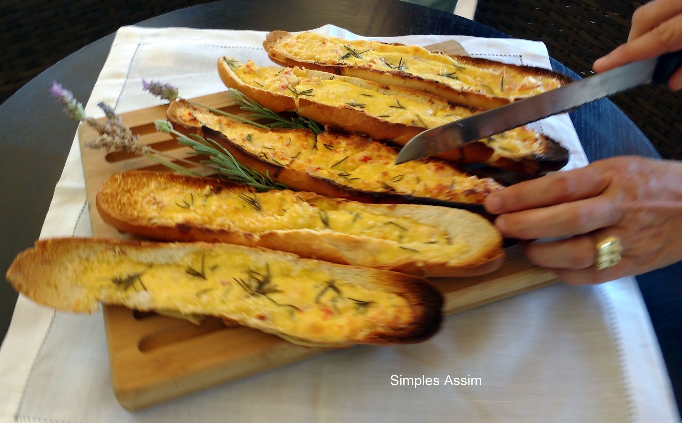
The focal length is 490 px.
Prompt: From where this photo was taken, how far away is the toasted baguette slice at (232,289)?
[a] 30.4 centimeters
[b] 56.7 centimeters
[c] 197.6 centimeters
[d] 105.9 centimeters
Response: [a]

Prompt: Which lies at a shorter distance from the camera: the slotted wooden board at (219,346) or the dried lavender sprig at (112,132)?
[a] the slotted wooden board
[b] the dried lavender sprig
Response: [a]

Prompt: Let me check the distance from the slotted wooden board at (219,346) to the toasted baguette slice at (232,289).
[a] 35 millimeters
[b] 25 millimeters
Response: [a]

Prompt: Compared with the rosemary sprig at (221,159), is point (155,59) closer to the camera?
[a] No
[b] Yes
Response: [a]

